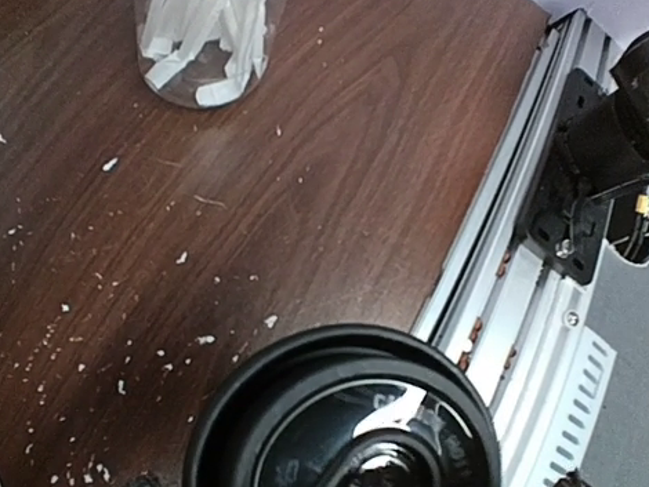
estimated depth of the takeout coffee cup at (347, 465): 0.100 m
camera range to the spot at (495, 418): 0.239 m
the spot at (521, 72) depth (from camera): 0.337 m
distance from the spot at (521, 72) to the takeout coffee cup at (347, 465): 0.341 m
range to the spot at (94, 264): 0.207 m
the spot at (155, 106) camera range: 0.240 m
the spot at (290, 82) range from camera: 0.269 m
depth reading for the spot at (374, 221): 0.257 m
